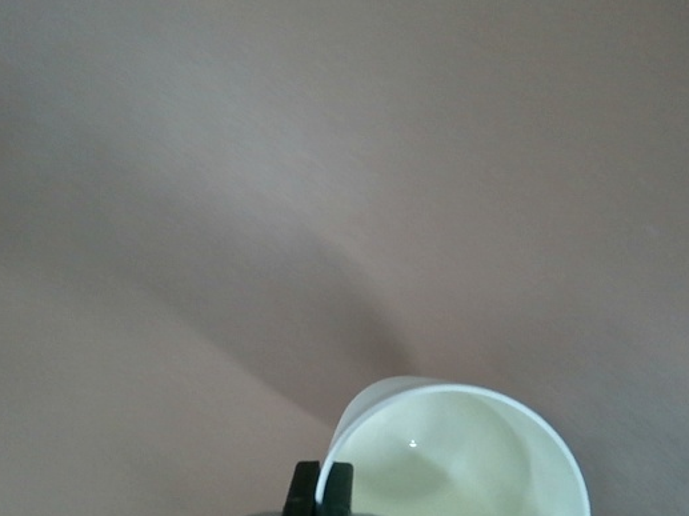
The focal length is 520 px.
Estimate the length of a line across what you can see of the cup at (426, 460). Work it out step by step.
True size ≈ 8.0 cm
Edge pixels: (336, 431), (589, 514)
Size in the image = √((589 − 336)² + (514 − 431)²) = 266 px
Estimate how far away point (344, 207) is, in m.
0.256
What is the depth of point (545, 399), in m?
0.257
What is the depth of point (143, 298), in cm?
26.9
